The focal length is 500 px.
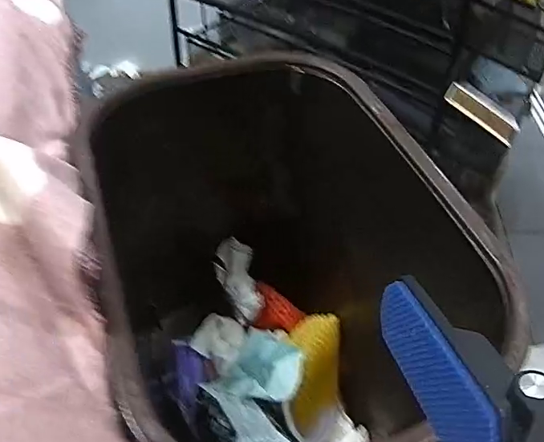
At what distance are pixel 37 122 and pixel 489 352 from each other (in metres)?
0.285

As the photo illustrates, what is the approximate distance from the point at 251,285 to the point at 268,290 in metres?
0.020

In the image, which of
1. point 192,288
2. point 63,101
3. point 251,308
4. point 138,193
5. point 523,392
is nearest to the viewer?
point 523,392

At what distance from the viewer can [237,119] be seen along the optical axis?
395 millimetres

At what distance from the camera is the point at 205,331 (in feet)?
1.531

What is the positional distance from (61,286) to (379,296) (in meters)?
0.258

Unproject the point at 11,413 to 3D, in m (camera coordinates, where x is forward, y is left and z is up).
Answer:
(0.144, 0.085, -0.070)

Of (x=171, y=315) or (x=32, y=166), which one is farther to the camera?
(x=171, y=315)

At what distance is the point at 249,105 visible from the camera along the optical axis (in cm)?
39.0

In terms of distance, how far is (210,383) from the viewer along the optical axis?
0.443 metres

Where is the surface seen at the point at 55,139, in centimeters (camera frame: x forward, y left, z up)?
(29.1, 13.8, 5.0)

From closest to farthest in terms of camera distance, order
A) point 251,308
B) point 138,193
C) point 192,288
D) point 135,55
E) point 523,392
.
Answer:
point 523,392, point 138,193, point 251,308, point 192,288, point 135,55

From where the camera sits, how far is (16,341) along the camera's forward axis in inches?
6.37

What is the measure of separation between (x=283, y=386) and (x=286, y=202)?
17.6 centimetres

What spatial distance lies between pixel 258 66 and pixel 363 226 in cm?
14.8

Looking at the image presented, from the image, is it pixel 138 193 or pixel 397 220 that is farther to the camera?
pixel 138 193

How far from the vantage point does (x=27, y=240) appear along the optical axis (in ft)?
0.632

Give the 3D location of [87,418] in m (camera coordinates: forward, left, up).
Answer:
(0.172, 0.067, -0.079)

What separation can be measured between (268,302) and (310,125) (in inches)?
7.52

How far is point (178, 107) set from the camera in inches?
14.38

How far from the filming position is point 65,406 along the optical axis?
0.165m

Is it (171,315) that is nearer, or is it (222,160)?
(222,160)

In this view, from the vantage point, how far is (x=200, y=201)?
0.446 metres
